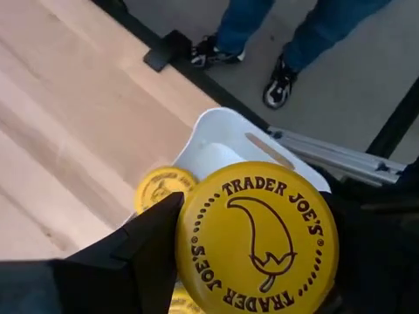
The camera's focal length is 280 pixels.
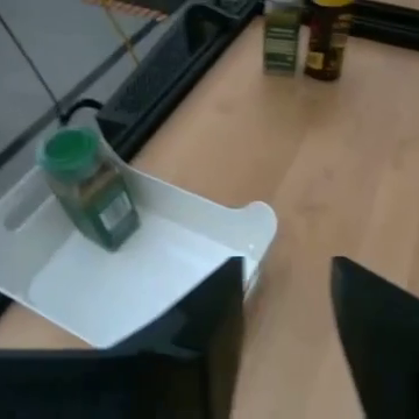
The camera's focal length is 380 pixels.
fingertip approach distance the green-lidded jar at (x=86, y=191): 0.17 metres
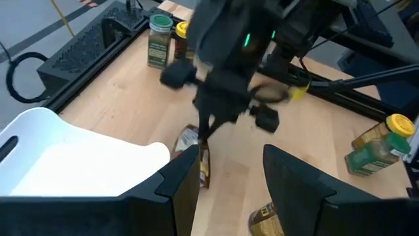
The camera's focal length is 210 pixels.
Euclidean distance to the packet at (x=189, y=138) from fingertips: 0.26 metres
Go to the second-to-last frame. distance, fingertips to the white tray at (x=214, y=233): 0.24 metres
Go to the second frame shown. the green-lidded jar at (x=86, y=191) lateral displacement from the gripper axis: 0.13 metres to the left
